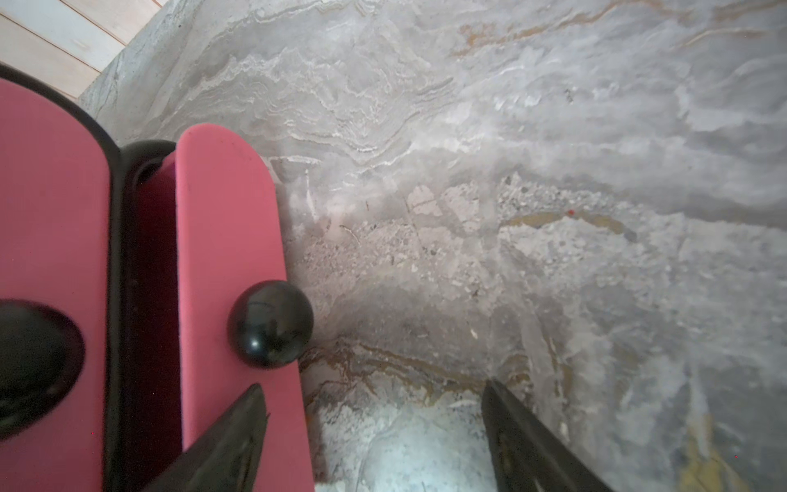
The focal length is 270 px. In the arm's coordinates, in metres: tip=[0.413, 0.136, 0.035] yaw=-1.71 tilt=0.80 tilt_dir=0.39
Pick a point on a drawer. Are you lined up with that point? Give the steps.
Drawer: at (230, 214)
Spot straight below the gripper: (404, 383)
Gap right in the image ≈ -0.060 m
Gap up in the image ≈ 0.064 m
Image right, in the arm's axes = (cos(yaw), sin(yaw)) = (cos(-1.71), sin(-1.71)) = (-0.139, -0.990)
Image up, in the arm's axes = (-sin(yaw), cos(yaw)) = (0.990, -0.139)
Move = gap right × image right + gap up × image up = -0.060 × (-0.139, -0.990) + 0.064 × (0.990, -0.139) = (0.072, 0.051) m
Goal = tip + move = (0.413, 0.136) + (0.072, 0.051) = (0.485, 0.187) m
Length of the move = √(0.072² + 0.051²) = 0.088 m
Lined up (within 0.02 m)? 0.088 ≥ 0.02, so no
